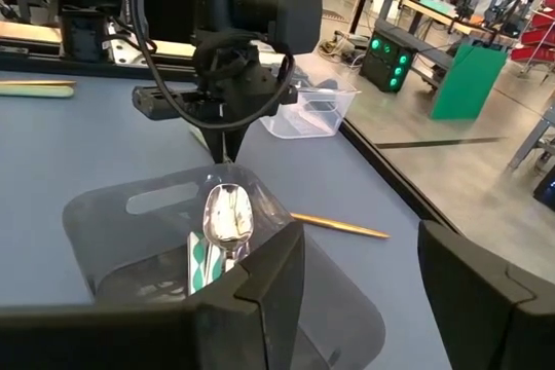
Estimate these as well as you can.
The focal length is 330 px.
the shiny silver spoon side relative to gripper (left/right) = left
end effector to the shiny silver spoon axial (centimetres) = 15.5
